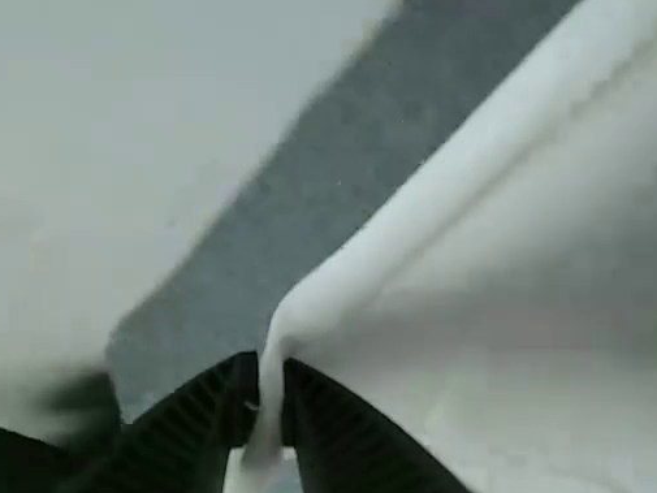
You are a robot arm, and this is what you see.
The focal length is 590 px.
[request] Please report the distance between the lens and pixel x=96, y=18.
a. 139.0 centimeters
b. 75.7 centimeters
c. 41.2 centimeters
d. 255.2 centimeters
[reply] c
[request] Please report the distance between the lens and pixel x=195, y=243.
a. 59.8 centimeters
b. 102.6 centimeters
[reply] a
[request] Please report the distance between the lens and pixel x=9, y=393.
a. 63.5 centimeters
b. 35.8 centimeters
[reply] a
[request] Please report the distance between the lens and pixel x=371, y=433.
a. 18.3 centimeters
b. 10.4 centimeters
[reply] b
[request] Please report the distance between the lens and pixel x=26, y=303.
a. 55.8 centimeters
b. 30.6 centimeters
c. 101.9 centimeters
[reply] a
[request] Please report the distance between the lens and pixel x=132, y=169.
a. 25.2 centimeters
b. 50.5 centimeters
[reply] b
